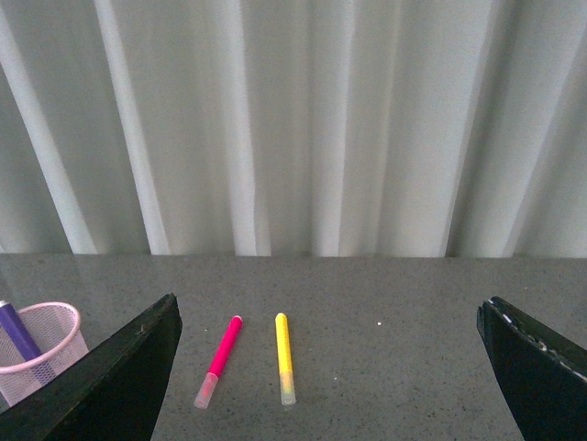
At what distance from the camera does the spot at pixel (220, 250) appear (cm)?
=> Roughly 70.6 centimeters from the viewpoint.
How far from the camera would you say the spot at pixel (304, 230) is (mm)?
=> I'd say 671 millimeters.
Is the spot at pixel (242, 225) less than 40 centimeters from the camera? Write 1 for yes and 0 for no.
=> 0
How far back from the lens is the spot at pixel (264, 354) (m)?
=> It's 0.456 meters away.
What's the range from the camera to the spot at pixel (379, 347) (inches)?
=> Somewhere near 18.2 inches.
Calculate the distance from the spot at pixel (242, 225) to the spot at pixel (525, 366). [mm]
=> Around 578 millimeters.
